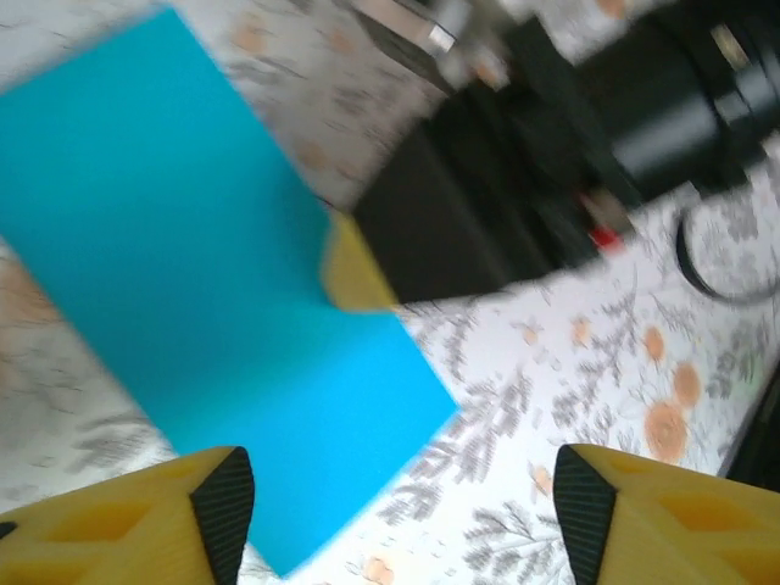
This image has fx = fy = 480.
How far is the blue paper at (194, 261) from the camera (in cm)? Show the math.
Actual span ≈ 20.5 cm
Endpoints: (48, 72), (374, 494)
Apparent span = √((374 - 48)² + (494 - 72)²) = 533 px
Depth = focal length × actual span / apparent span = 480 × 20.5 / 533 = 18.5 cm
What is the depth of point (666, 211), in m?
0.347
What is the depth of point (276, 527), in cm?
17.9
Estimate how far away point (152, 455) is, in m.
0.172
